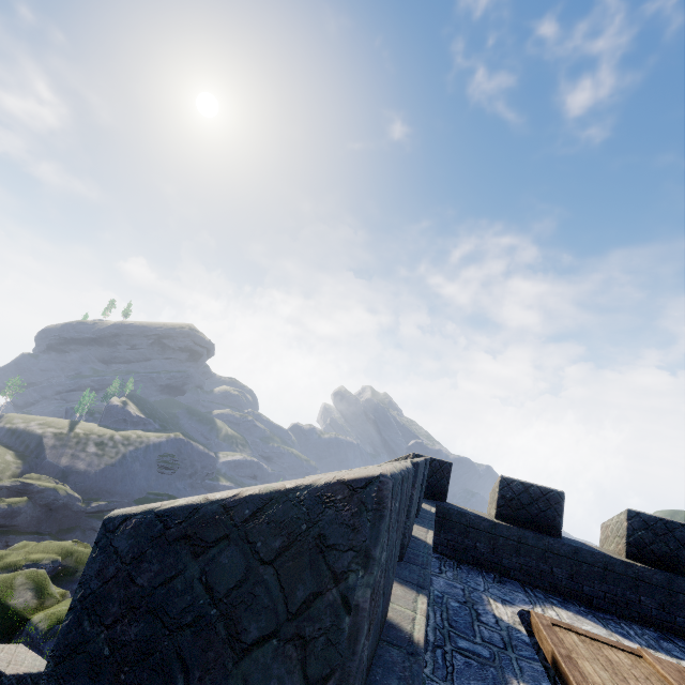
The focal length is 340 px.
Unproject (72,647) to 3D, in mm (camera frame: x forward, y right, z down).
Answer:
(1394, -1100, 1239)

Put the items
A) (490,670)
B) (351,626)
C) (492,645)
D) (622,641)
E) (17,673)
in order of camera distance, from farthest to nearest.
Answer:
(17,673)
(622,641)
(492,645)
(490,670)
(351,626)

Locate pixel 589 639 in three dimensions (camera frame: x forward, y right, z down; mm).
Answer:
(5266, 3793, 4566)

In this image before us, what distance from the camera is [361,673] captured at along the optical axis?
1.37 meters

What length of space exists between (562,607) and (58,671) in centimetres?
805

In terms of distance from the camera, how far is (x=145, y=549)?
144 centimetres

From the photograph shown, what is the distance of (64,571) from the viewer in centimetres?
4784

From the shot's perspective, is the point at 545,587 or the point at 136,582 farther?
the point at 545,587

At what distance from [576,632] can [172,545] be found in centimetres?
694

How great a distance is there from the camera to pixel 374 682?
64.1 inches

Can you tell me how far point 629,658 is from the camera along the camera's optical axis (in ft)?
16.4

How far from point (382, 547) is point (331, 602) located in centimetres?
27

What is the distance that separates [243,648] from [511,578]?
26.6 ft

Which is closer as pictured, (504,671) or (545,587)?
(504,671)

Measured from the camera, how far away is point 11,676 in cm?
681

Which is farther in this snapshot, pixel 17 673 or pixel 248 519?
pixel 17 673

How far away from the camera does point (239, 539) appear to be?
4.42ft

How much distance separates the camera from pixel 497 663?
3.98m

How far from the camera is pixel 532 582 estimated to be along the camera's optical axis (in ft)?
23.3

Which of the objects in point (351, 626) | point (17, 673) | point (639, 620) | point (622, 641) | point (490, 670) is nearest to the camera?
point (351, 626)

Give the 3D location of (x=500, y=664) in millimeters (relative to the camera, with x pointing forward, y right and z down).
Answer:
(3975, 1832, 3732)

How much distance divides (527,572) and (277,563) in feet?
26.9

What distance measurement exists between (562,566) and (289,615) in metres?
8.32
